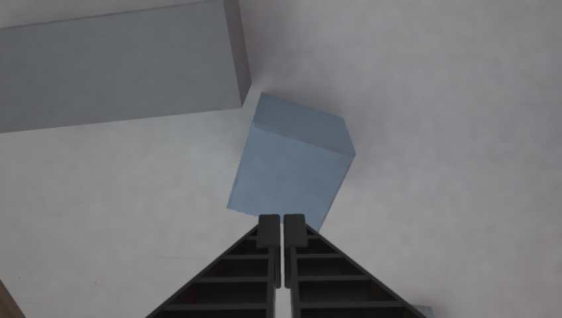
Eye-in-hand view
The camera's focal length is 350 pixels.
Operator: camera to pixel (x=305, y=67) distance pls
I need it in inches. Round it.
Robot: 6
Operator: Depth of the block @ (x=123, y=66) from the viewer in inches? Round it.
Robot: 5
Operator: Which is further off, the cube @ (x=291, y=161) or pixel (x=175, y=281)?
Robot: pixel (x=175, y=281)
Operator: Camera-to-pixel (x=240, y=41) range in inches? Round it.
Robot: 6
Operator: whats closer to the camera pixel (x=26, y=152) or pixel (x=469, y=284)
Robot: pixel (x=26, y=152)
Operator: What distance separates pixel (x=175, y=281) from the block @ (x=123, y=66) in inches? Round it.
Robot: 6
